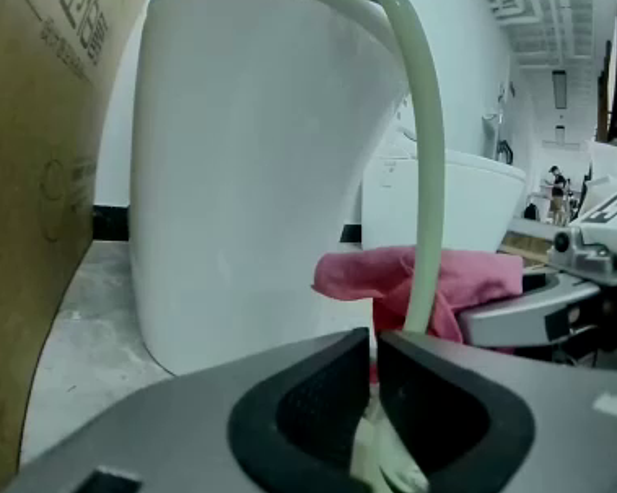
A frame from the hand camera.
- Is point (251, 65) farther from the camera than point (559, 65), or is it the other way around? Tell me briefly.
- The more distant is point (559, 65).
- How far off is point (538, 95) from whoever took this picture? Tell me briefly.
- It's about 253 centimeters away.
- Can you tell how much farther the camera is from point (544, 44) than from point (212, 290)? Tell me briefly.
- 123 centimeters behind.
- How far from the camera would you say point (342, 321) is? Tell me briefly.
- About 48 centimeters from the camera.
